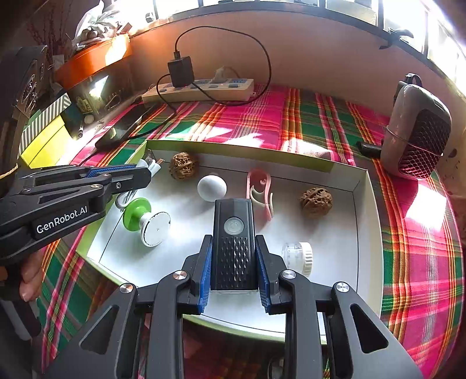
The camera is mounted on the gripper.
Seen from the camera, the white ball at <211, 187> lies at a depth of 0.16 meters.
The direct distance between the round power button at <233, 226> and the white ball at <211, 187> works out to 0.05 meters.
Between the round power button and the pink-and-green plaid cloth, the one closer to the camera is the round power button.
